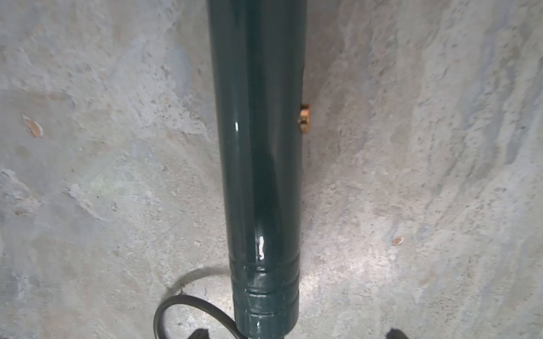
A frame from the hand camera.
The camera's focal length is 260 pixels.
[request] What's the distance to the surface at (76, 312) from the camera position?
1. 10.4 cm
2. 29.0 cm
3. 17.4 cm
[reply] 3. 17.4 cm
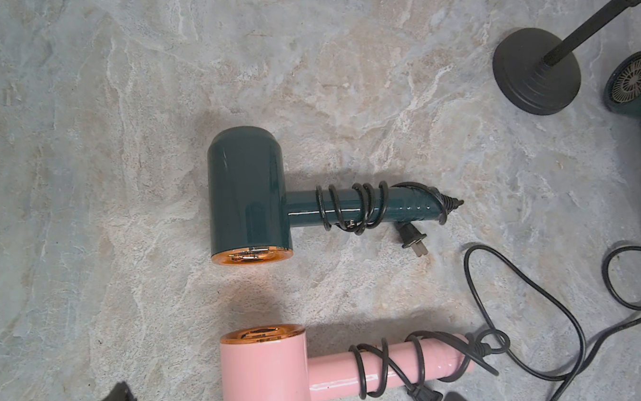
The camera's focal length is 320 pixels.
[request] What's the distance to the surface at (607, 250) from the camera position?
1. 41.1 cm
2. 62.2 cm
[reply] 1. 41.1 cm
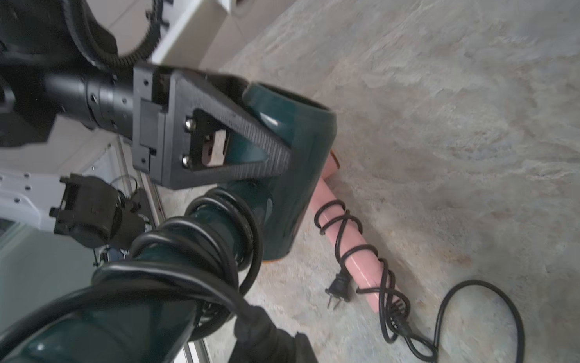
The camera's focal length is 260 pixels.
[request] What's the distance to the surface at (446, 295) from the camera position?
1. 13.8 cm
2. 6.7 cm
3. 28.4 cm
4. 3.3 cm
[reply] 3. 28.4 cm
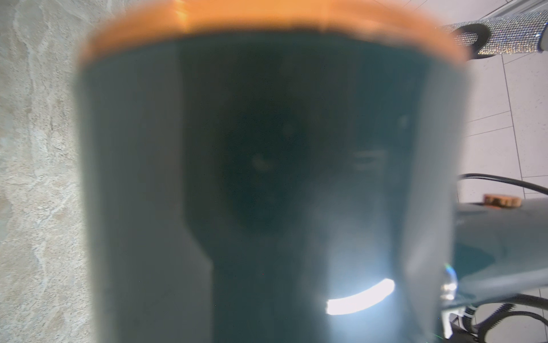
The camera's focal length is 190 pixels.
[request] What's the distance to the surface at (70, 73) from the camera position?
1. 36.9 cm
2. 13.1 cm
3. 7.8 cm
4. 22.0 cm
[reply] 4. 22.0 cm
